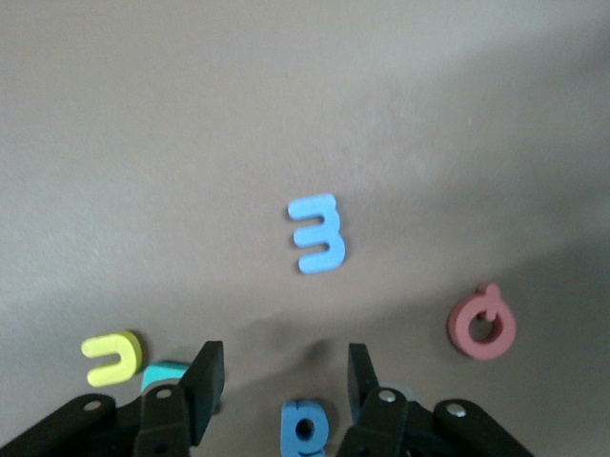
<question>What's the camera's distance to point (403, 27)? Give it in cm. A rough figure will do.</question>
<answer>It's 19 cm away.</answer>
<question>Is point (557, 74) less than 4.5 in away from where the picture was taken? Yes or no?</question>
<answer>No.</answer>
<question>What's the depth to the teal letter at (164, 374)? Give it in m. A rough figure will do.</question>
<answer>The teal letter at (164, 374) sits about 0.18 m away.</answer>
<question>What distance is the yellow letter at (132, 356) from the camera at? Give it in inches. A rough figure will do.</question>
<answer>I'd estimate 7 in.</answer>
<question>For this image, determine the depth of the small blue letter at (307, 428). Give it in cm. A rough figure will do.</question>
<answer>I'd estimate 19 cm.</answer>
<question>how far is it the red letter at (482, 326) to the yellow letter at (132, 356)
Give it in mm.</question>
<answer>approx 180 mm</answer>
